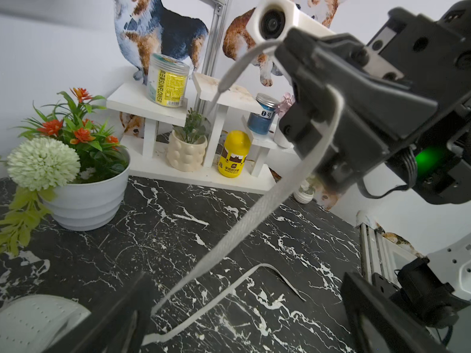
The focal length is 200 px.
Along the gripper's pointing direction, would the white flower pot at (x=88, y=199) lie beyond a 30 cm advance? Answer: No.
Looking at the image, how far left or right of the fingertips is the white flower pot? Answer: Left 23.5 cm.
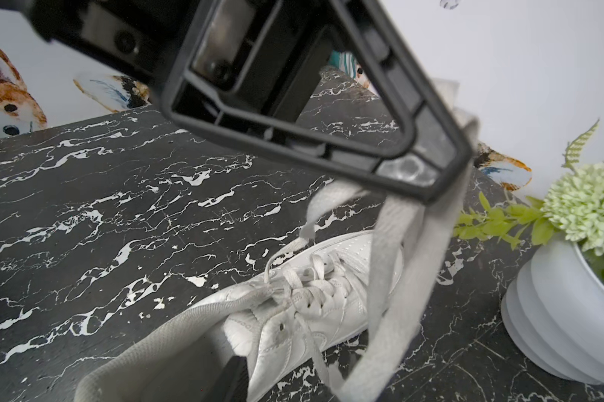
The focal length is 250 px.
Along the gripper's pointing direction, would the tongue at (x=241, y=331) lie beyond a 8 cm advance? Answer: No.
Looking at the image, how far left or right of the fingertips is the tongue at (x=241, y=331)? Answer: Left 4.0 cm.
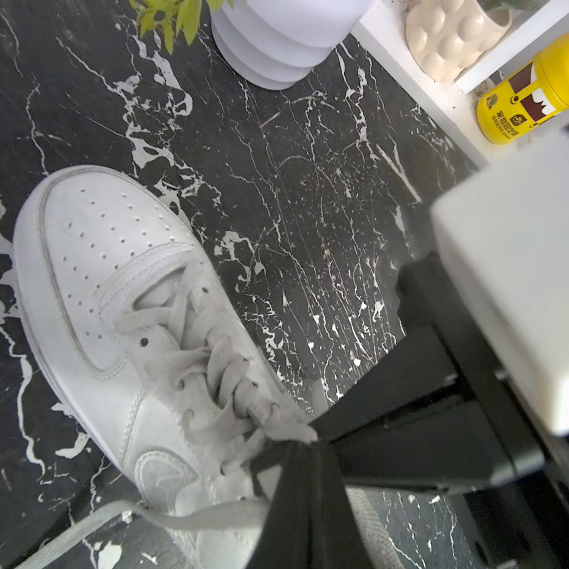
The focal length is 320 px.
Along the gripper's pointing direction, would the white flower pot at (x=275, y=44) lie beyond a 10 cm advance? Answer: Yes.
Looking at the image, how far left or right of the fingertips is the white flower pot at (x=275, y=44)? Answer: Left 2.7 cm.
